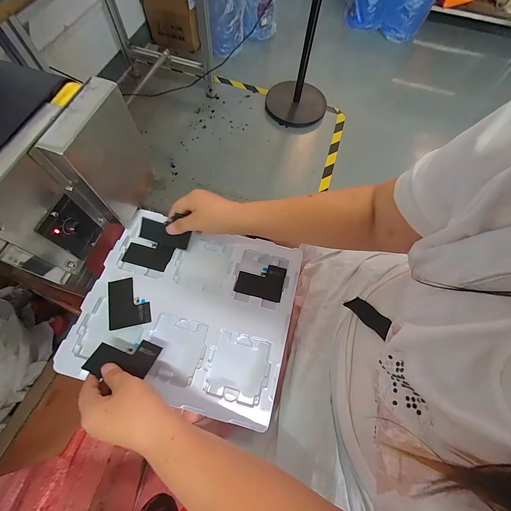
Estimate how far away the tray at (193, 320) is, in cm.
40.1
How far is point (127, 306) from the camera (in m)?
0.39
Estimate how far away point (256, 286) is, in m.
0.43
